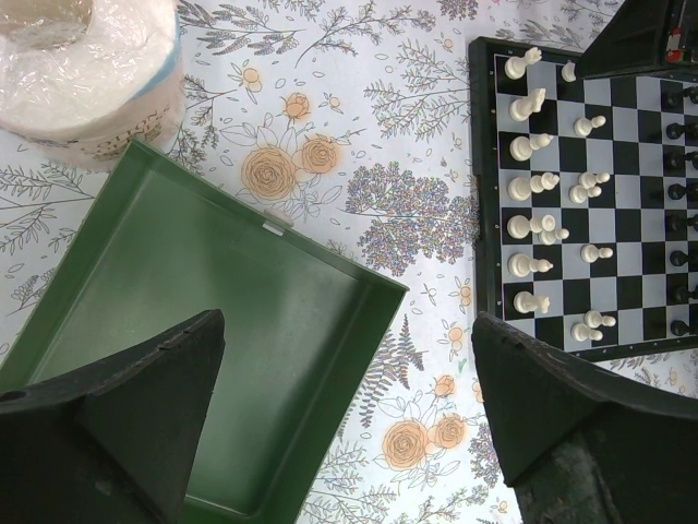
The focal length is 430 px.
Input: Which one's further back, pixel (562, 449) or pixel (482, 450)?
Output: pixel (482, 450)
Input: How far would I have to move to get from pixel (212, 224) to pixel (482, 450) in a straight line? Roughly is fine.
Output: about 29cm
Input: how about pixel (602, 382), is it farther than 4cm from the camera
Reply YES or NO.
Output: YES
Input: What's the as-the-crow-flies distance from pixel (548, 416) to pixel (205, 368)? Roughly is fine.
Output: about 10cm
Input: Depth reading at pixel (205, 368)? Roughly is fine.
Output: about 13cm
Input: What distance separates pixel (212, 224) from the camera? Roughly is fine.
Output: about 29cm
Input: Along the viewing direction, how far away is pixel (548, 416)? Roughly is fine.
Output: about 9cm
